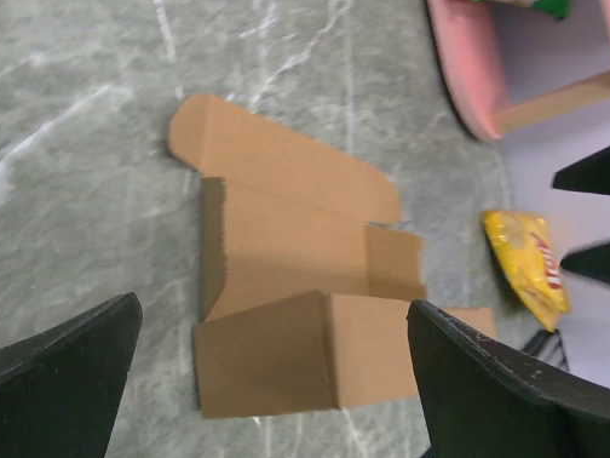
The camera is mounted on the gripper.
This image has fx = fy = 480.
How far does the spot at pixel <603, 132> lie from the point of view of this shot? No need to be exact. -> Maybe 28in.
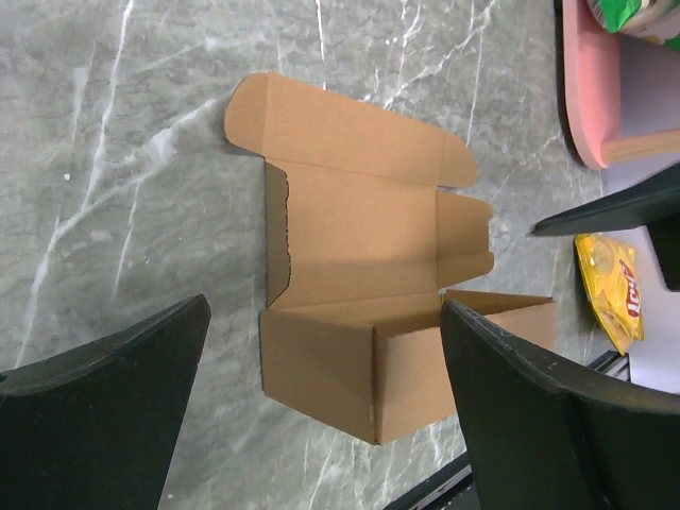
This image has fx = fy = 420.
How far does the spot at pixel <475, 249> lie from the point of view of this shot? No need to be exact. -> Maybe 14in.
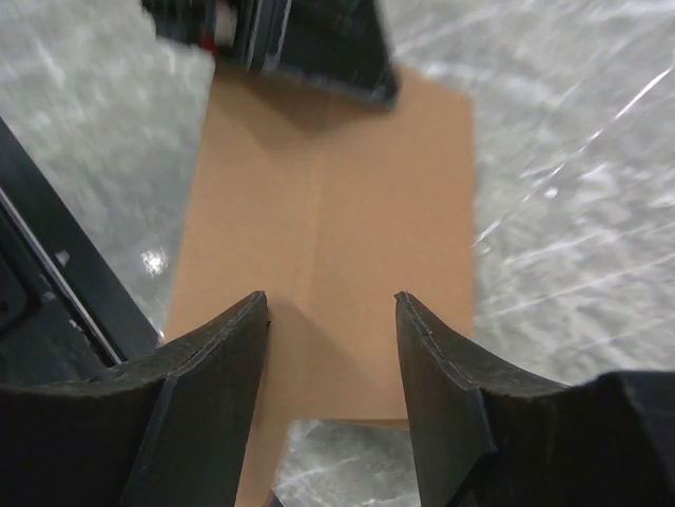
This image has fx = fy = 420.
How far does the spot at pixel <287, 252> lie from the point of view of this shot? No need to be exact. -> Maybe 7in.
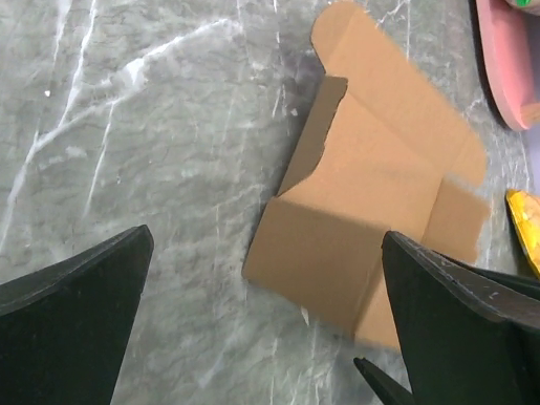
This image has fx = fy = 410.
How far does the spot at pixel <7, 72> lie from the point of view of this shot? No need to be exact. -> Maybe 7in.
